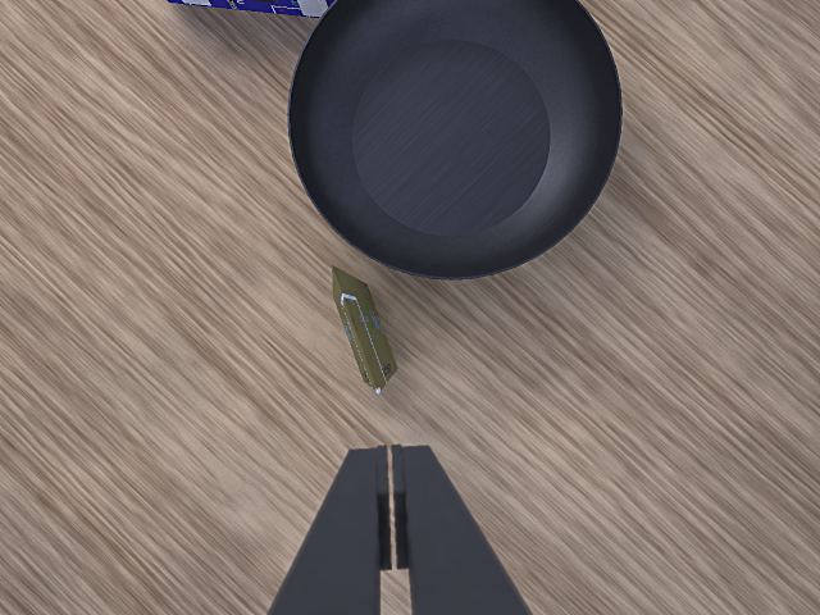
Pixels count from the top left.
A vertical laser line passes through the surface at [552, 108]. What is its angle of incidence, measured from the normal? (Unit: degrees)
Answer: 29
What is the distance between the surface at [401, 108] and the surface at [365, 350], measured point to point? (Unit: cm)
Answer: 17.2
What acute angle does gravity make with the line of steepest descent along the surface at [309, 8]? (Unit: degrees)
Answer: 0
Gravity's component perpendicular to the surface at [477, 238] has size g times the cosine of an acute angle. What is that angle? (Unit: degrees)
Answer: 29
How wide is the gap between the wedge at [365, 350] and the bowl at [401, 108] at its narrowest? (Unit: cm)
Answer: 1.3
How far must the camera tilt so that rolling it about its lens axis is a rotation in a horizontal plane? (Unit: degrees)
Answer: 3
